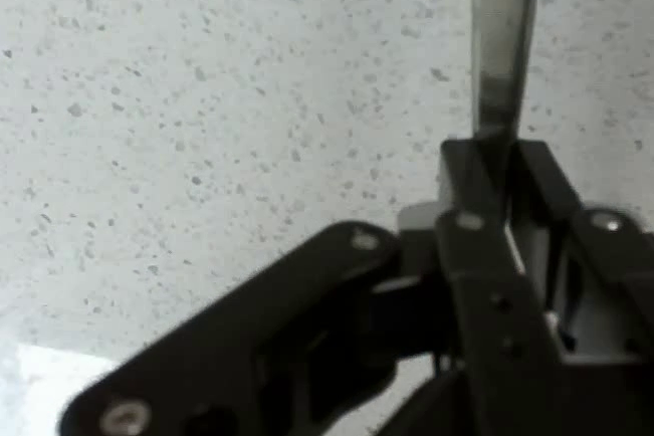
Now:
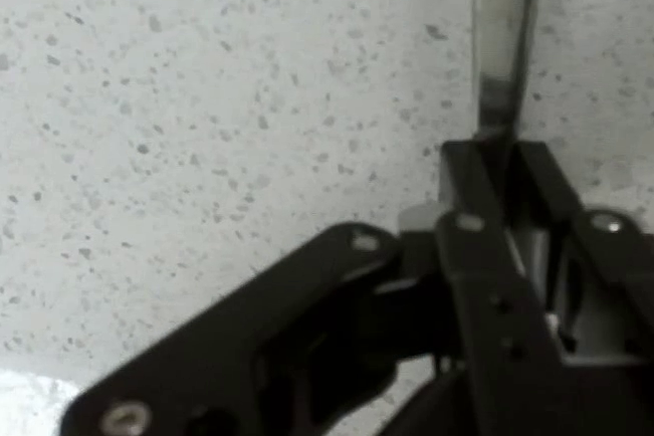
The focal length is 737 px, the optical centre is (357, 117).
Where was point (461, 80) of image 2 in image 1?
[464, 115]
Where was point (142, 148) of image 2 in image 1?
[195, 179]
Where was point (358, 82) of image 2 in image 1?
[375, 119]
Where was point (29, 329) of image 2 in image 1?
[111, 334]
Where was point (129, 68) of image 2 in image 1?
[180, 112]
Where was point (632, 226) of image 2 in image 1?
on the gripper
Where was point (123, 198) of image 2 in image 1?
[182, 222]
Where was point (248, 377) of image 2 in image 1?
on the gripper
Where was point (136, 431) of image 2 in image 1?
on the gripper
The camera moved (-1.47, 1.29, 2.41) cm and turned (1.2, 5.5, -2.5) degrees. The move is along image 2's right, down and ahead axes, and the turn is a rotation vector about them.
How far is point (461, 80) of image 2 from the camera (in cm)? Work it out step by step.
Same point in image 1: (464, 115)
Lens distortion: small
Corrected for the turn = (464, 115) rotated by (-1.2, -5.5, 2.5) degrees = (392, 133)
Parallax in x = 392 - 461 = -69 px
Pixels from centre = 392 - 357 = 35 px
Depth = (focal length * move right - pixels from centre * move ahead) / parallax = (737 * (-1.47) - 35 * 2.41) / (-69) = (-1083.39 - 84.35) / (-69) = -1167.74 / (-69) = 16.9 cm
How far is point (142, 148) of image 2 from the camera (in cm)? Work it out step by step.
Same point in image 1: (195, 179)
Lens distortion: small
Corrected for the turn = (195, 179) rotated by (-1.2, -5.5, 2.5) degrees = (116, 188)
Parallax in y = 188 - 148 = 40 px
Pixels from centre = 188 - 117 = 71 px
Depth = (focal length * move down - pixels from centre * move ahead) / parallax = (737 * 1.29 - 71 * 2.41) / 40 = (950.73 - 171.11) / 40 = 779.62 / 40 = 19.5 cm
